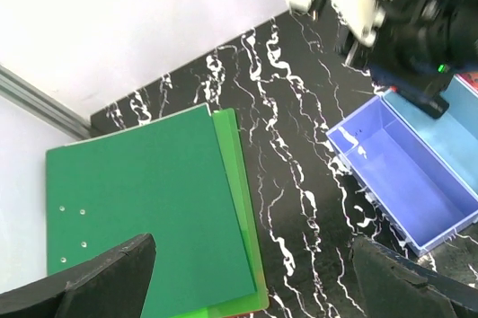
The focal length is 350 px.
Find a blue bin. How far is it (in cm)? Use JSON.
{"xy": [425, 202], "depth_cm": 41.6}
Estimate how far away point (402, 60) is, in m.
0.262
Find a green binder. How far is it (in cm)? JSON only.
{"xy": [154, 178], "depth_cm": 53.2}
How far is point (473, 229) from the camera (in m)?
0.395
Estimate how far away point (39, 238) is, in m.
0.511
